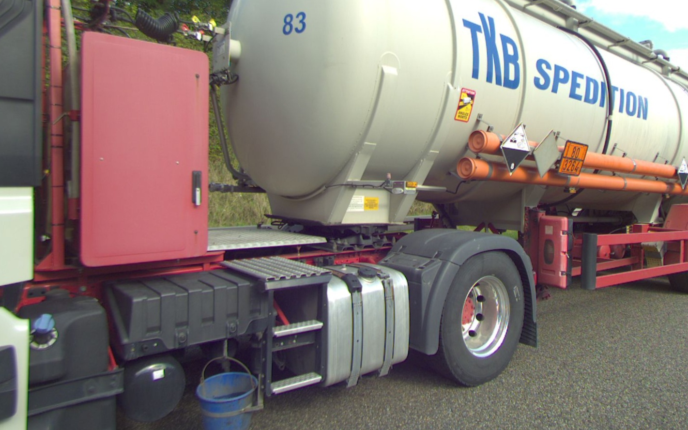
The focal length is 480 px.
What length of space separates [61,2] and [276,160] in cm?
176

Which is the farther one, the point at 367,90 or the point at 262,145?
the point at 262,145

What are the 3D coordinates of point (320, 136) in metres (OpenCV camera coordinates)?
(-0.16, -0.52, 3.30)

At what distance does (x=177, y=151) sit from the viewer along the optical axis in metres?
2.54

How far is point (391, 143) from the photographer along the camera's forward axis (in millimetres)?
3483

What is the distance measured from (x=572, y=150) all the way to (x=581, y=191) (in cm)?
182

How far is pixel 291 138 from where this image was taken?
3.46 meters

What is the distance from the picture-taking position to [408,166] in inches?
149

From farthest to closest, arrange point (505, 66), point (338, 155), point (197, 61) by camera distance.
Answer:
1. point (505, 66)
2. point (338, 155)
3. point (197, 61)

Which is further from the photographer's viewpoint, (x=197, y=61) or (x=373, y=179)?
(x=373, y=179)

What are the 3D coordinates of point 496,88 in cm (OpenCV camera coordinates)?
(126, -101, 385)

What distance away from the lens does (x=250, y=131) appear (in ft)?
12.4

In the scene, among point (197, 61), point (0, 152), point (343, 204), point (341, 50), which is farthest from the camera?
point (343, 204)

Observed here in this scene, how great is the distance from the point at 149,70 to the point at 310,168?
4.41ft

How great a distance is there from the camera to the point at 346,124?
3.23m

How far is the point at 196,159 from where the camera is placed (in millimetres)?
2611

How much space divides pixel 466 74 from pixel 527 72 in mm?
825

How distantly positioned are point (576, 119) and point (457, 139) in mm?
1635

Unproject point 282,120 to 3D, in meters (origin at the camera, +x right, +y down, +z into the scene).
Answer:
(-0.44, -0.65, 3.44)

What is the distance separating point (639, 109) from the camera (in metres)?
5.40

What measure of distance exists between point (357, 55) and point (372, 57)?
103mm

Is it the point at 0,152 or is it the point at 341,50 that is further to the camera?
the point at 341,50

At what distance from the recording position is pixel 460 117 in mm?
3738
